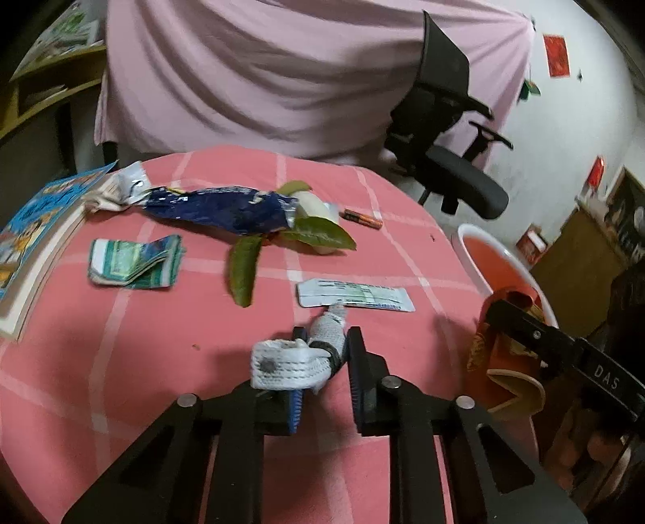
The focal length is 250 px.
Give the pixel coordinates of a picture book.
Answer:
[36, 238]

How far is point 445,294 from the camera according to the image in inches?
8.17

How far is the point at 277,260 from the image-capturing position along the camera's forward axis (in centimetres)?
17.1

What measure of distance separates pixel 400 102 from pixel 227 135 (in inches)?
23.88

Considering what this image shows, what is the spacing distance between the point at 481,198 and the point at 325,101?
64.5 centimetres

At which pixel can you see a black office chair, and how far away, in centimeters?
(465, 180), 55.6 centimeters

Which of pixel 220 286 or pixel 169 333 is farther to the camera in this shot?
pixel 220 286

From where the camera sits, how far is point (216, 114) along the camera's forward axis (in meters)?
0.69

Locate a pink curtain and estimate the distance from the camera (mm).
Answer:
(262, 73), 620 mm

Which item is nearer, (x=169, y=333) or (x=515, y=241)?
(x=169, y=333)

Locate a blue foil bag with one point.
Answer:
[218, 210]

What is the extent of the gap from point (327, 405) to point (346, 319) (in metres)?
0.06

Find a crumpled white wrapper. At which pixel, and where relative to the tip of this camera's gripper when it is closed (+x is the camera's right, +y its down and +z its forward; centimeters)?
(298,359), offset (-0.8, -0.5, -5.0)

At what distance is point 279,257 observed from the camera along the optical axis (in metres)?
0.17

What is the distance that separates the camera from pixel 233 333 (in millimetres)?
122

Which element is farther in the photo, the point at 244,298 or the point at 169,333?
the point at 244,298

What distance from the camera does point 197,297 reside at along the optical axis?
129mm

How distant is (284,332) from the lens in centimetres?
13.3

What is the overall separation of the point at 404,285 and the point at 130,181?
0.767 ft

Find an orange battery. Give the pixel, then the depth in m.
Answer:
(363, 219), 0.239 m

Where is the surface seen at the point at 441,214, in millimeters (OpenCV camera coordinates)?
(743, -364, 1414)

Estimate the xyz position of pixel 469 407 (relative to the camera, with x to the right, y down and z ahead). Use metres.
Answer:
(0.047, 0.044, 0.061)

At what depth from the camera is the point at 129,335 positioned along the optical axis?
0.10 meters
